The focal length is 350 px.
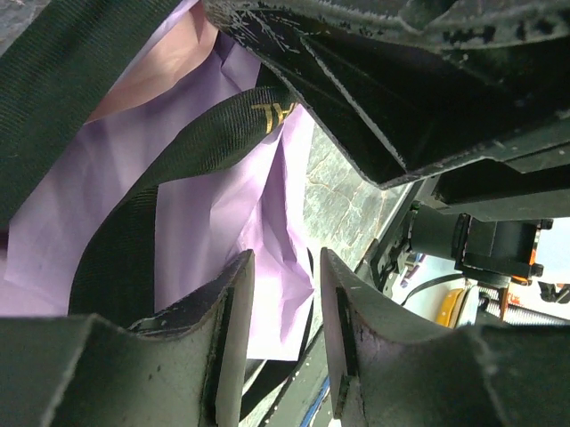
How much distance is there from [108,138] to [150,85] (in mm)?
27

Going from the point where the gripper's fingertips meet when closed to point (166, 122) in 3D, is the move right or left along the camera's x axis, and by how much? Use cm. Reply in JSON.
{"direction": "left", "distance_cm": 4.8}

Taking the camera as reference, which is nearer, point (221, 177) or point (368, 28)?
point (368, 28)

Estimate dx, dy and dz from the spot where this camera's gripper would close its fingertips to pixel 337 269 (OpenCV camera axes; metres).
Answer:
(0.018, 0.000, -0.032)

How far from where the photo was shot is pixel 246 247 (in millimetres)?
149

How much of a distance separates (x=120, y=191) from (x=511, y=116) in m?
0.125

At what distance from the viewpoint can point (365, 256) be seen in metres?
0.375

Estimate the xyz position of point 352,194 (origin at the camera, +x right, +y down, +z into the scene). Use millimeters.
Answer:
(58, -19, 327)

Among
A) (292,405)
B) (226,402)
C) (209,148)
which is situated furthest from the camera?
(292,405)

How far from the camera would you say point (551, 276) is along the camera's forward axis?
32.8 cm

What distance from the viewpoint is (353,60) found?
0.288ft

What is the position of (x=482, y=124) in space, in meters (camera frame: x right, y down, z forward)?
(0.037, -0.017, 0.066)

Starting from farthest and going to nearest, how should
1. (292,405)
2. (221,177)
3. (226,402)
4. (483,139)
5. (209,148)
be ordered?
(292,405) → (221,177) → (209,148) → (226,402) → (483,139)

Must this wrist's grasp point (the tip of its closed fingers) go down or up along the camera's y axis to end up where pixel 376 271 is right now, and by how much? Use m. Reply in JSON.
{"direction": "down", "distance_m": 0.045}

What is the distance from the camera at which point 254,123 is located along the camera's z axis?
0.108 metres

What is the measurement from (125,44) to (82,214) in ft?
0.209

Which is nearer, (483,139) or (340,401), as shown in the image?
(483,139)

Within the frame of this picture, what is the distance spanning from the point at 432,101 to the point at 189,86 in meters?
0.097

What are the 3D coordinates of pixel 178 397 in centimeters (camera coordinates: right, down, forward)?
(-1.8, 3.0, 5.6)

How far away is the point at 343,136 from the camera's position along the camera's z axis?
0.111 meters

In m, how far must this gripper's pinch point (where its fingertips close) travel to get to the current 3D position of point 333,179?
0.158

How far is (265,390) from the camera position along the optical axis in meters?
0.255

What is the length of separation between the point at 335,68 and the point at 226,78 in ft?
0.210

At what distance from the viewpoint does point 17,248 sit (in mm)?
115

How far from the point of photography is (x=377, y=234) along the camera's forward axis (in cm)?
39.3

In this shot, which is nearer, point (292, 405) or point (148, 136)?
point (148, 136)

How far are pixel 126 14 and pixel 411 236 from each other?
15.72 inches
